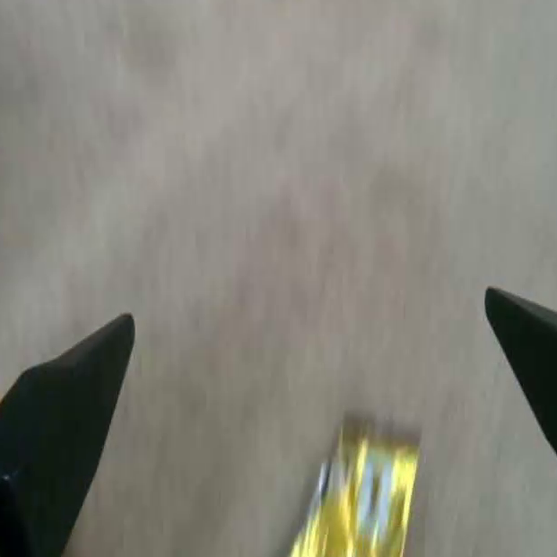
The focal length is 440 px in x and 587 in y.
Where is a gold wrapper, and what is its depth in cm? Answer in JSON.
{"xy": [361, 503], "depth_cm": 28.5}
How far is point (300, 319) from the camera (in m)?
0.35
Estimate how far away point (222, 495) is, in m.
0.29
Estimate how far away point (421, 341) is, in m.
0.36
